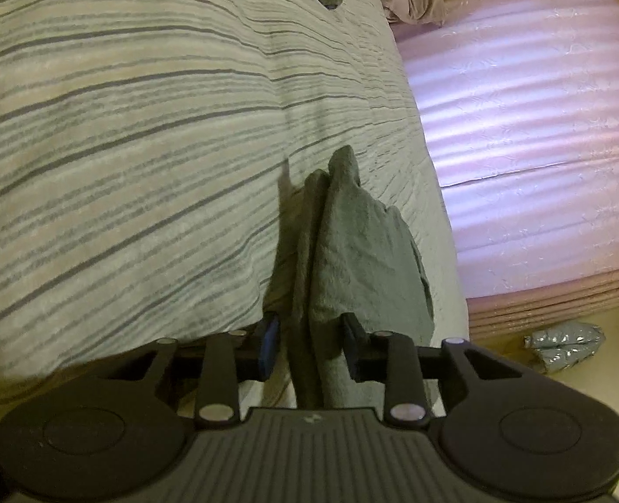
Q: Find out if the point at (x=523, y=352) is farther than 14 feet from the camera
Answer yes or no.
A: No
Q: Find the depth of the point at (x=580, y=123). In feet, please.
A: Close to 4.3 feet.
Q: When you look at this photo, can you tell me which of the two, the point at (x=523, y=112) or the point at (x=531, y=272), is positioned farther away from the camera that took it?
A: Probably the point at (x=531, y=272).
Q: What is the direct line distance between the point at (x=421, y=87) and the point at (x=531, y=272)? In feet, please.
A: About 4.4 feet.
